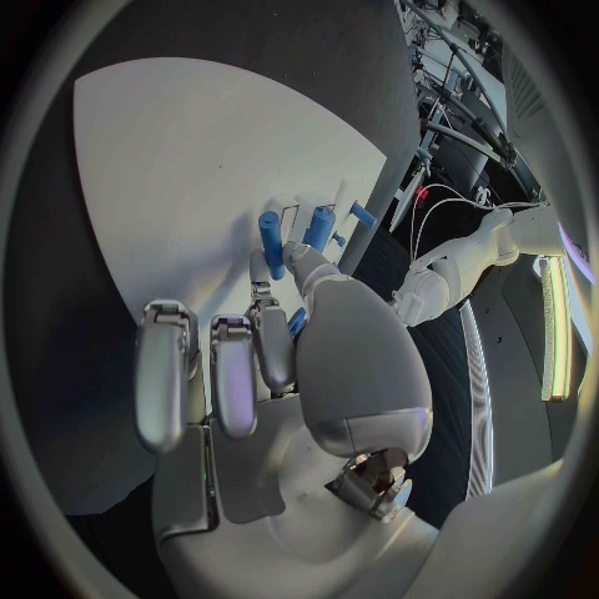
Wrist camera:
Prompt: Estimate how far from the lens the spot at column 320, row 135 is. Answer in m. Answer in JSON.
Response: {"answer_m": 0.112}

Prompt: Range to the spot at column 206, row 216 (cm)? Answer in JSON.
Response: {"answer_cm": 8.5}

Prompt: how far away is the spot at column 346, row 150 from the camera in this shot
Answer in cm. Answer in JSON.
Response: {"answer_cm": 15.1}

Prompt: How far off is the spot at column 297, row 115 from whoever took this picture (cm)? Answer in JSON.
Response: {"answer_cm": 8.7}

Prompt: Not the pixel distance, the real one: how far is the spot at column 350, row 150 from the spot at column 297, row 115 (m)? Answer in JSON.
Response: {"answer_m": 0.098}

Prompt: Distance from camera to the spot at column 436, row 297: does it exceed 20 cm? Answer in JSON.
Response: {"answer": true}

